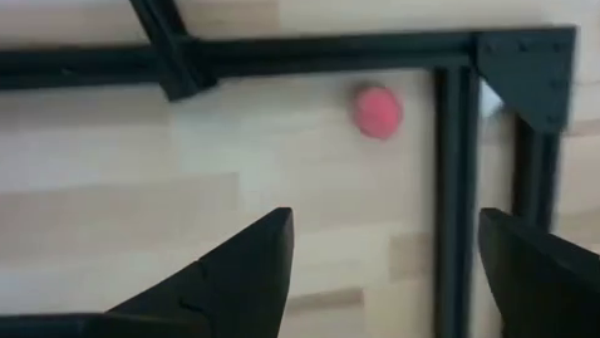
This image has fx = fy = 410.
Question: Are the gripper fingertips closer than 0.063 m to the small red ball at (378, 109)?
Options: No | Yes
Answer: No

